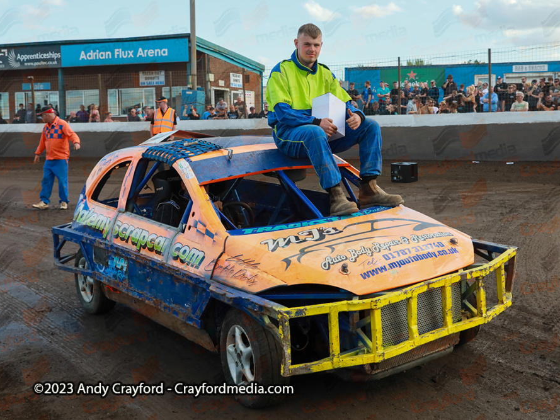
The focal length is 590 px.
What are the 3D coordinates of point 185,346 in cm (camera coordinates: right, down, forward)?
(-77, 110, 477)

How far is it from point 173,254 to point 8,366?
1.58 metres

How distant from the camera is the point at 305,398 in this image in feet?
12.4

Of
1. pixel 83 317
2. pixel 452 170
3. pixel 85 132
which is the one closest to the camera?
pixel 83 317

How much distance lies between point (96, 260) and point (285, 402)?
2367 mm

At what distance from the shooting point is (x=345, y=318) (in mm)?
3577

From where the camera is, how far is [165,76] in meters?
27.5

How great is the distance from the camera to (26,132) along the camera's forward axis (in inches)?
806

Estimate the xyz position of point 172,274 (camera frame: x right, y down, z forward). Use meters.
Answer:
(-0.76, 0.45, 4.16)

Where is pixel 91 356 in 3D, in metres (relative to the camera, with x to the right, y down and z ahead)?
(-1.48, 1.15, 4.64)

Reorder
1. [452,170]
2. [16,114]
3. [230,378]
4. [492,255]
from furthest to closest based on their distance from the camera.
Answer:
[16,114]
[452,170]
[492,255]
[230,378]

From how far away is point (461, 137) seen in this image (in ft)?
46.5

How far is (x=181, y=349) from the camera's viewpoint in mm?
4710

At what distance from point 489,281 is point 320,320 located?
3118 mm

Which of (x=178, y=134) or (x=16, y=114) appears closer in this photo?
(x=178, y=134)

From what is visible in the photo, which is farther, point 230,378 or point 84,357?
point 84,357

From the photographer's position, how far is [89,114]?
21.7 m

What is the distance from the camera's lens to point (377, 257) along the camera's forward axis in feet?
12.2

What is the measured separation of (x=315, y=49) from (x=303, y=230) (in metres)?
1.59

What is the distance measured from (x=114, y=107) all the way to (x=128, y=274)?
25257 mm

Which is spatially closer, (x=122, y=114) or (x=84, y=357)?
(x=84, y=357)

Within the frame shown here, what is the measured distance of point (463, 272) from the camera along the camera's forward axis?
3.82 meters

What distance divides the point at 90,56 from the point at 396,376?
27288 millimetres
